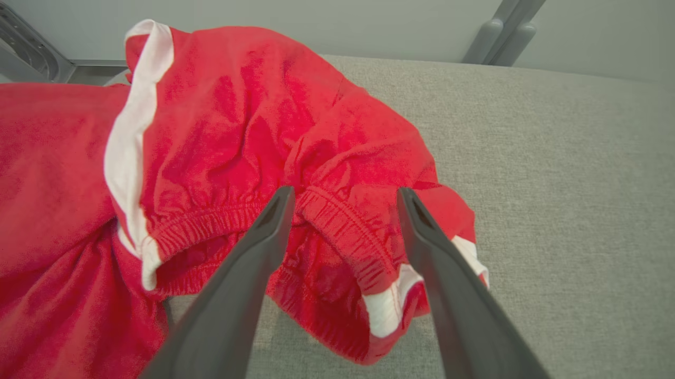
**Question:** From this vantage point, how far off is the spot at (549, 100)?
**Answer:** ~24.5 centimeters

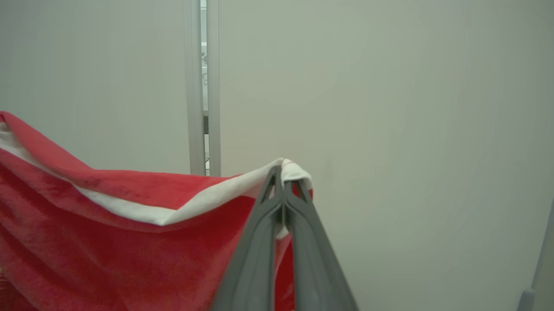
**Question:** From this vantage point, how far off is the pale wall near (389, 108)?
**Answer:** ~56.1 centimeters

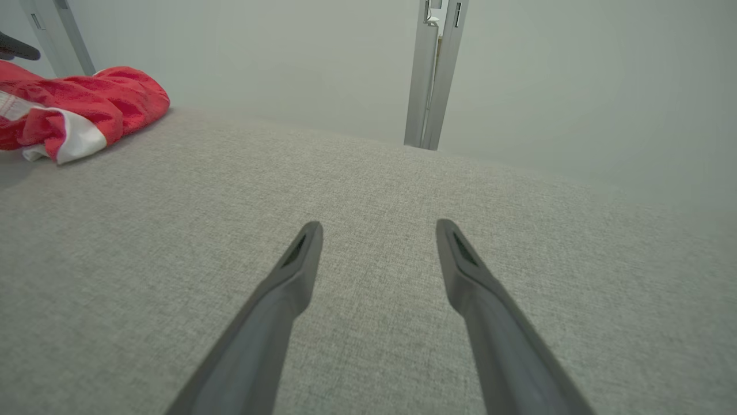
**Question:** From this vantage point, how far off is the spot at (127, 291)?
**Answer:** ~13.7 centimeters

